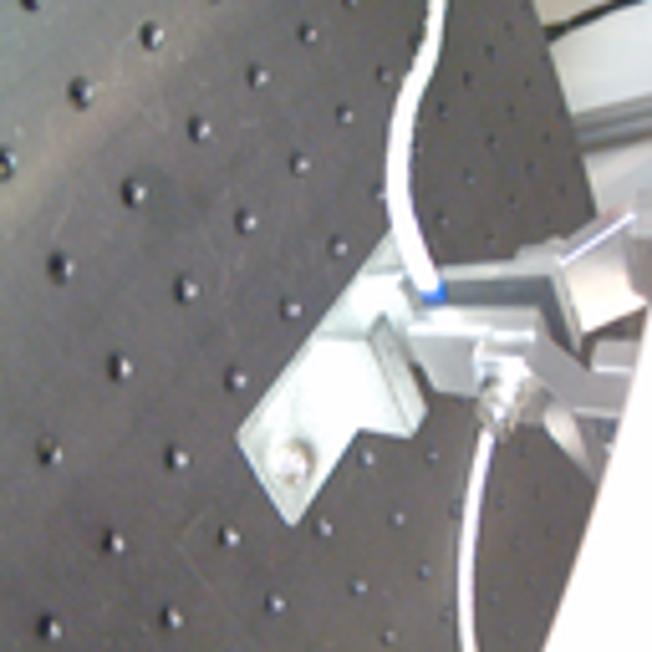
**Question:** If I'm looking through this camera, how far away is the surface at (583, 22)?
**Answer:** The camera's distance to the surface at (583, 22) comes out to 846 mm.

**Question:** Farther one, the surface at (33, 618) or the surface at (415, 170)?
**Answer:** Measured from the camera, the farther of the surface at (33, 618) and the surface at (415, 170) is the surface at (415, 170).

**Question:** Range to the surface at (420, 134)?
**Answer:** The camera sees the surface at (420, 134) at a depth of 204 mm.

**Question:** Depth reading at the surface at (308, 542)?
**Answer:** The surface at (308, 542) lies at roughly 171 mm from the camera.

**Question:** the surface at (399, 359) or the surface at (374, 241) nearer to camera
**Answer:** Between the surface at (399, 359) and the surface at (374, 241), the one that comes first in depth is the surface at (399, 359).

